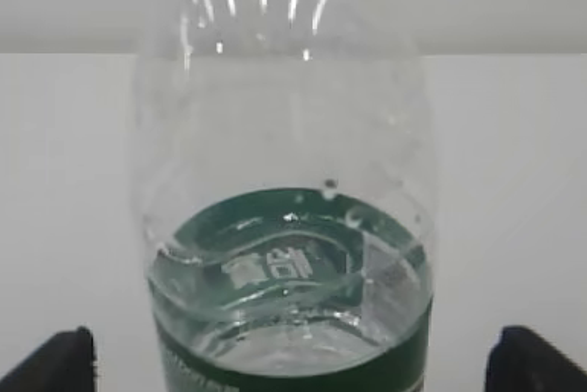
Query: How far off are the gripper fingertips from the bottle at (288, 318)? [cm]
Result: 1.6
